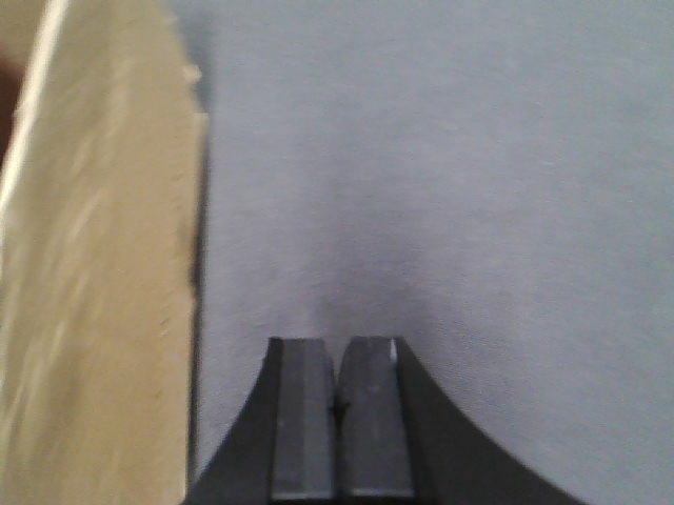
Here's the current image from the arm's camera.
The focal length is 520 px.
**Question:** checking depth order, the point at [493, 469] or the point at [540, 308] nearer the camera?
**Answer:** the point at [493, 469]

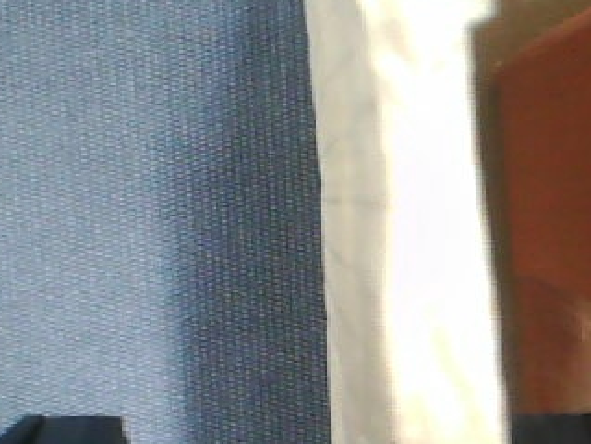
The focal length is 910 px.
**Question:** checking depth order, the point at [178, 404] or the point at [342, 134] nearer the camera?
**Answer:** the point at [342, 134]

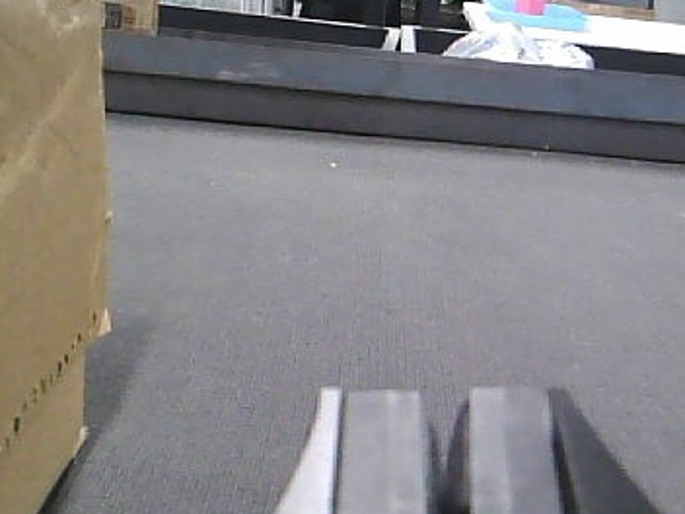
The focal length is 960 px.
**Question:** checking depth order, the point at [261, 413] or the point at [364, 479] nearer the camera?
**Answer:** the point at [364, 479]

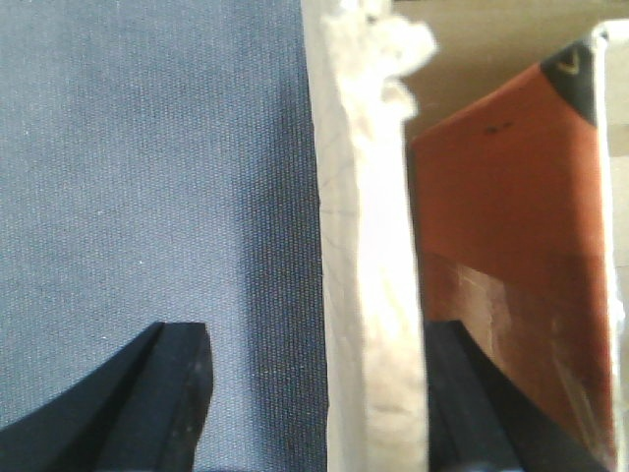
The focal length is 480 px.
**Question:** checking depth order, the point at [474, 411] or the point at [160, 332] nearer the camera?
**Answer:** the point at [474, 411]

